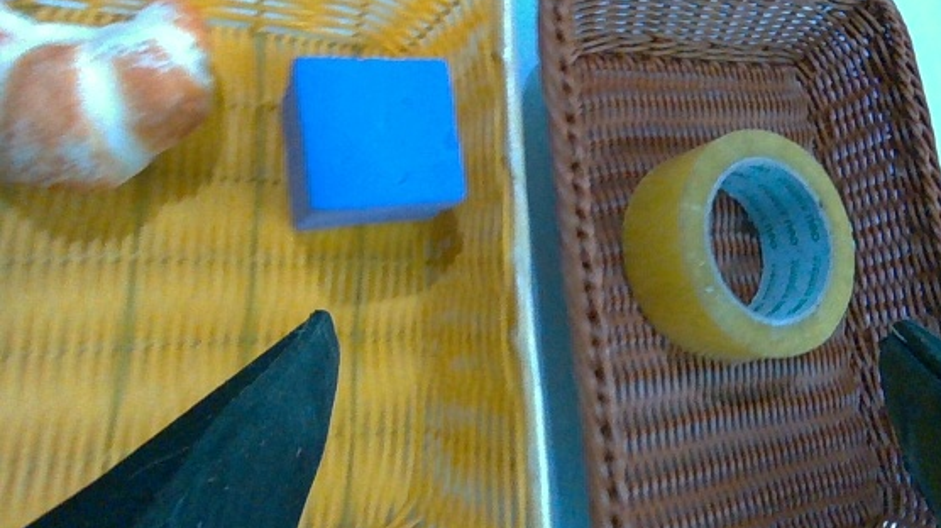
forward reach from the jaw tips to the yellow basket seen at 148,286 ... 13.2 cm
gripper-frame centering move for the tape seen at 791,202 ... 12.3 cm to the right, 10.9 cm down
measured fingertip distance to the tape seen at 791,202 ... 28.2 cm
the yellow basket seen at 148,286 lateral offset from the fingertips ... 16.1 cm to the left
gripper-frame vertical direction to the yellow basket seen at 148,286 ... down
